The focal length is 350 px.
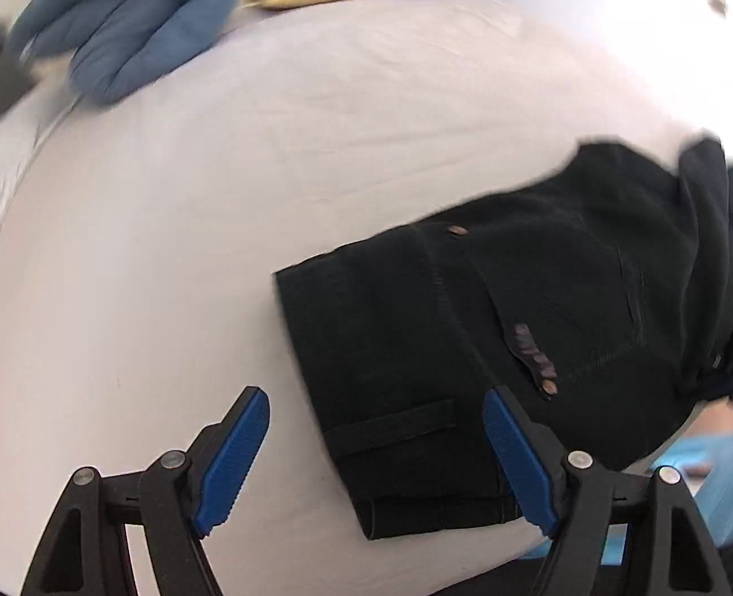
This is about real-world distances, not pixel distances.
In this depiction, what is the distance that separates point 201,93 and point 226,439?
0.571 m

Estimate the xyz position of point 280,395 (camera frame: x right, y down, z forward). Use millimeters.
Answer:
(-54, 62, 209)

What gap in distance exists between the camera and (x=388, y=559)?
0.155m

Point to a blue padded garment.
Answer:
(133, 31)

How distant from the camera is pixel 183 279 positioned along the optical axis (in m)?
0.258

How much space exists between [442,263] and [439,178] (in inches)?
5.97

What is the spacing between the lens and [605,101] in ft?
1.361

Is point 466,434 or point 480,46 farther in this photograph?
point 480,46

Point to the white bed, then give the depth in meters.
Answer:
[206,200], 0.310 meters

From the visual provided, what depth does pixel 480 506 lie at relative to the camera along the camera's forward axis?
156 mm

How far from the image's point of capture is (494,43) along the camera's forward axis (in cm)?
52.0

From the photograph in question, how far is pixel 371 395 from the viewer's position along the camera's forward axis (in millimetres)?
170

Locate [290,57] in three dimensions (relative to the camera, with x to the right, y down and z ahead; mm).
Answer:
(-136, -424, 496)

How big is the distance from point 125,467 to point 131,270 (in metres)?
0.175

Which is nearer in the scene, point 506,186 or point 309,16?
point 506,186

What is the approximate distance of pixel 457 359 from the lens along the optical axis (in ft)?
0.571

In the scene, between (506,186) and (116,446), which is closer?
(116,446)

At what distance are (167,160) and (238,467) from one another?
408 millimetres

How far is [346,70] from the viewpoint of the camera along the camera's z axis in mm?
453
